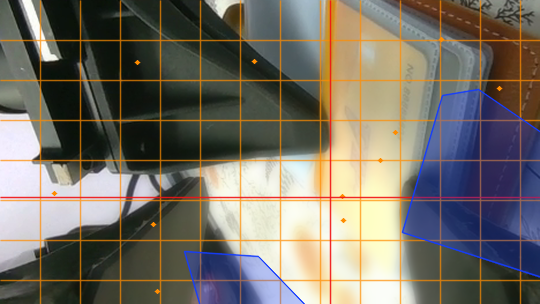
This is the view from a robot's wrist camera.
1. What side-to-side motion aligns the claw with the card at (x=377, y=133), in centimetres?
Right by 2.4 cm.
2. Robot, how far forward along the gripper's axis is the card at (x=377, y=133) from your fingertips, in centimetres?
2.0 cm.
